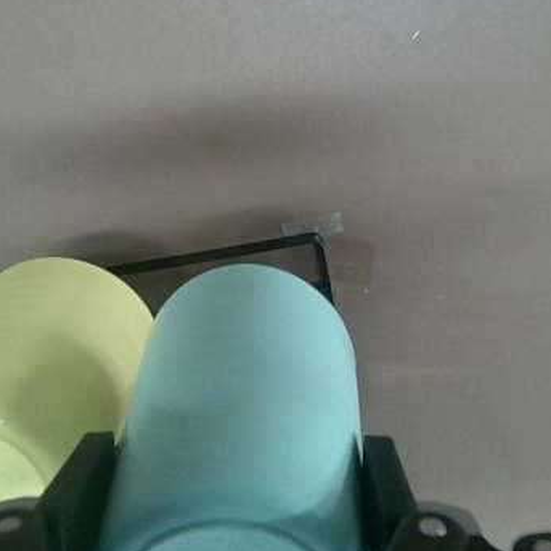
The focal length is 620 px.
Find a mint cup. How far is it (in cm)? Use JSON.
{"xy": [232, 445], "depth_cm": 13.0}
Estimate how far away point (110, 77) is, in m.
0.298
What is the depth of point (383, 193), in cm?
31.5
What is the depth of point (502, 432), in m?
0.357
